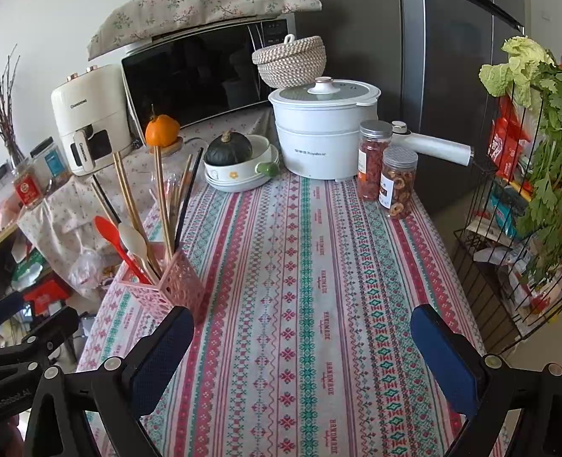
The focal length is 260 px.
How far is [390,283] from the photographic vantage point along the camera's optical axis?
33.8 centimetres

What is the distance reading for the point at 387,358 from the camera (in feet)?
0.849

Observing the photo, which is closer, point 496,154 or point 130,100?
point 496,154

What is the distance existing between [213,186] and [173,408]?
0.435 metres

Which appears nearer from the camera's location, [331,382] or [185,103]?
[331,382]

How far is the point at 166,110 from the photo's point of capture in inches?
22.79

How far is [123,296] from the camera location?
387 mm

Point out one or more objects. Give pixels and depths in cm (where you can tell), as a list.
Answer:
- wire rack (485, 197)
- woven lidded basket (291, 61): 46.6 cm
- white electric pot (323, 133): 45.4 cm

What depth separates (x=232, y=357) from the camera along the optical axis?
0.294 meters

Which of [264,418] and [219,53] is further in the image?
[219,53]

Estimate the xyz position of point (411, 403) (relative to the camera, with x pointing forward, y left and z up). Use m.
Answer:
(0.207, -0.136, -0.189)

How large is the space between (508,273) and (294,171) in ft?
1.608

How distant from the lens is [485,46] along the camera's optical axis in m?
0.465

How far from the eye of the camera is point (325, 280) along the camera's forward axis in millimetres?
363

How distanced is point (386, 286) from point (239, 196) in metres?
0.350

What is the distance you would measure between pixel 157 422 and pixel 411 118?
2.560 ft

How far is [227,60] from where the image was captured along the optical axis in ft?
1.857

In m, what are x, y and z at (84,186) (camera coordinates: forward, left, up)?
(0.596, 0.578, 0.123)
